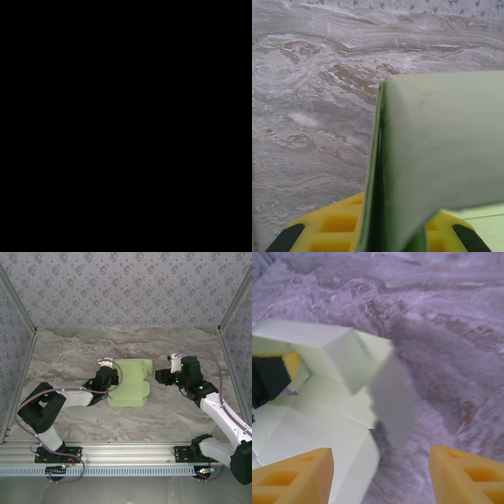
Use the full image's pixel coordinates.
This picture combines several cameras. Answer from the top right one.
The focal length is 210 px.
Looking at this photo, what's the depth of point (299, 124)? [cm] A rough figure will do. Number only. 21
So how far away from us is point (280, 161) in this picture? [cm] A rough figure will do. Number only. 18
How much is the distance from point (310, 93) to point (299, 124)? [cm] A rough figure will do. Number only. 4
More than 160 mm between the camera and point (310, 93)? Yes
